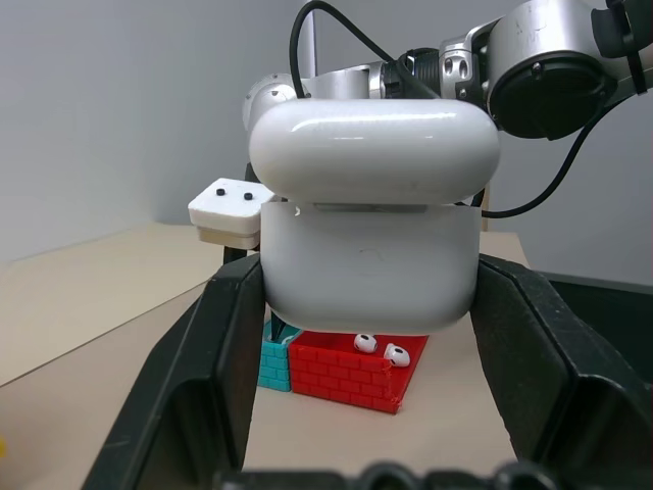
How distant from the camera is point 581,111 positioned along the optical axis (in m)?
0.252

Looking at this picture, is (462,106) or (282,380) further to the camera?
(282,380)

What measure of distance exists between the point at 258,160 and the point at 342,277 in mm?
31

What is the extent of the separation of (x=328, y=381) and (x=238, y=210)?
119 millimetres

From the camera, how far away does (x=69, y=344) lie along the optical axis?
0.361 meters

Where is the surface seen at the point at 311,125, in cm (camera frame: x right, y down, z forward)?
(-0.3, -2.2, 7.4)

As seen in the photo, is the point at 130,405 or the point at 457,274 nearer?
the point at 130,405

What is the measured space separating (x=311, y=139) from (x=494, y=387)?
0.204 ft

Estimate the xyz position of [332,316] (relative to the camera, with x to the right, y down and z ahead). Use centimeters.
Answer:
(0.1, 1.6, 9.0)

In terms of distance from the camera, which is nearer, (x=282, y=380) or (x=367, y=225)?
(x=367, y=225)

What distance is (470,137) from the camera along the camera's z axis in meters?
0.072

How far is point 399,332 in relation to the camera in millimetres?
90

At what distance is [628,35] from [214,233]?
0.261m

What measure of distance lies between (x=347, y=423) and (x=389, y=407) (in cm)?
2.6

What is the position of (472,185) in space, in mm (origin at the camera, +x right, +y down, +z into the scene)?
(28, -12, 76)

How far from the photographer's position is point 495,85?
255mm

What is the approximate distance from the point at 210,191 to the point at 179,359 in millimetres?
190

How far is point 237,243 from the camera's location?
23.6cm

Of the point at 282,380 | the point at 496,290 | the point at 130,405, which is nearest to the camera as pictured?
the point at 130,405

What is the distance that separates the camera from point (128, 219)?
2.757ft

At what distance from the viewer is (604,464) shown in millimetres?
61

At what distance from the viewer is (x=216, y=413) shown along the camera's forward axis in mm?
63

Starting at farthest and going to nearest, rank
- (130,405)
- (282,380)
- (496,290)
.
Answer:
1. (282,380)
2. (496,290)
3. (130,405)
